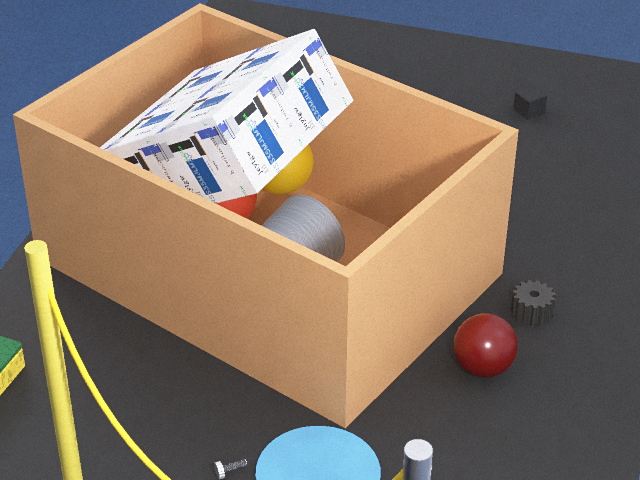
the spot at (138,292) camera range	4.2ft
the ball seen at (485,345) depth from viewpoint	4.0ft
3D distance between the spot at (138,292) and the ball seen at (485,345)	1.1ft
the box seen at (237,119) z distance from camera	3.9ft
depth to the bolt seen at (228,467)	3.8ft
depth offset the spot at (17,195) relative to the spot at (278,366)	4.8ft
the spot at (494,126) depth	4.1ft
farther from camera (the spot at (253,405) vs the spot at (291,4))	the spot at (291,4)
